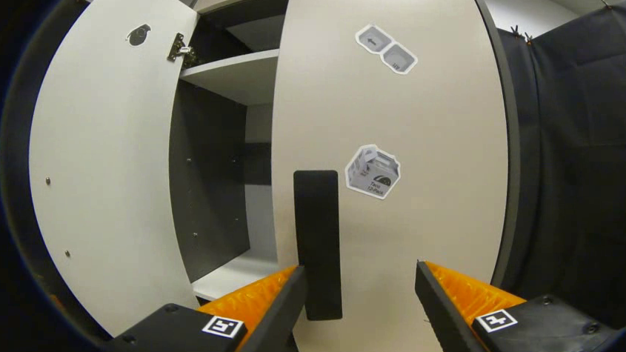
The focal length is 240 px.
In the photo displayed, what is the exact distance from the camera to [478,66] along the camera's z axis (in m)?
0.193

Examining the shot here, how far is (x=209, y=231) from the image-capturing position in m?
0.468

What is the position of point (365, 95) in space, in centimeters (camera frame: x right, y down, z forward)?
(4.9, -8.8, 21.4)

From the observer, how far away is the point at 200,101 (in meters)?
0.420

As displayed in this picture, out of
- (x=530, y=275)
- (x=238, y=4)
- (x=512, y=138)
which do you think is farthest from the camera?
(x=530, y=275)

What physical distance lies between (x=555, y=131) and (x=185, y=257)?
4.364 ft

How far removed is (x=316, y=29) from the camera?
0.220m

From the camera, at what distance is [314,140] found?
22.3cm

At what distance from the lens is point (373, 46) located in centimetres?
21.1

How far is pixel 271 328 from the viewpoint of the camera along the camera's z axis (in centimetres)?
8.3

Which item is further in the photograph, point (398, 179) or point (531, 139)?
point (531, 139)

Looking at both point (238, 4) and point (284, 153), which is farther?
point (238, 4)

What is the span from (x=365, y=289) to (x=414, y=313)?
0.077 m

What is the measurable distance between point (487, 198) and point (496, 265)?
0.327ft

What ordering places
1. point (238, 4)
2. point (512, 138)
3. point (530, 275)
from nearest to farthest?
point (512, 138), point (238, 4), point (530, 275)

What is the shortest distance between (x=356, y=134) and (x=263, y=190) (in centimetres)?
44.4

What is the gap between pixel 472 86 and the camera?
0.645ft

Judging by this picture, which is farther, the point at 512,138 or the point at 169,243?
the point at 169,243

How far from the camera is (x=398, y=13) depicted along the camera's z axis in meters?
0.206

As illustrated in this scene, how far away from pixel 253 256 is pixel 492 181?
1.863 feet

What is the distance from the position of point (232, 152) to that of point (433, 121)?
1.573 feet

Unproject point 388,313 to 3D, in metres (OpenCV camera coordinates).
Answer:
(0.078, 0.183, 0.224)

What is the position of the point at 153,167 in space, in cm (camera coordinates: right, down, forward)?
(-25.3, -1.0, 31.5)
